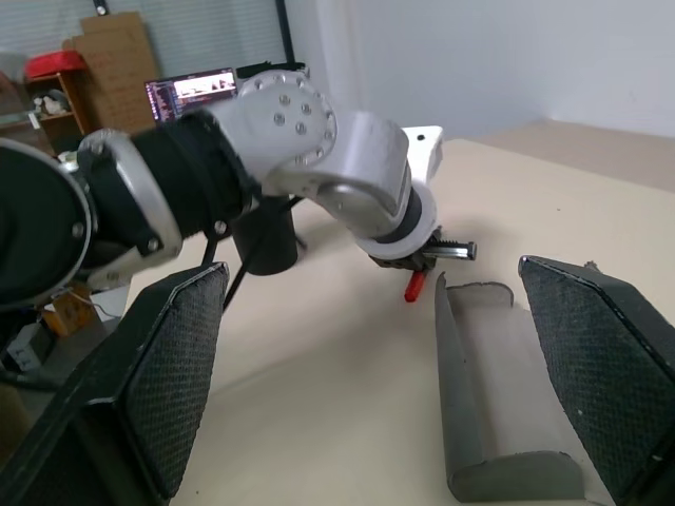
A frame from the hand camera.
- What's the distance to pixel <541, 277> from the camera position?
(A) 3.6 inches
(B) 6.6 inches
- (A) 3.6 inches
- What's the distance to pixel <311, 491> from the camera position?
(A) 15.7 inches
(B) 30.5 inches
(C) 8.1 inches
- (C) 8.1 inches
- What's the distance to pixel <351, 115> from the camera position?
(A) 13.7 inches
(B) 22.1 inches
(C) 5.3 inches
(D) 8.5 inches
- (D) 8.5 inches
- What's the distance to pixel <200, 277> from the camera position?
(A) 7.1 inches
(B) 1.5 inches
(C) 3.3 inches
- (C) 3.3 inches
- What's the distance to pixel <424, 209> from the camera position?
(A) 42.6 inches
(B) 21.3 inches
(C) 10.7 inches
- (C) 10.7 inches
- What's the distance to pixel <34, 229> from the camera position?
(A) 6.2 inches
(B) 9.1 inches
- (A) 6.2 inches
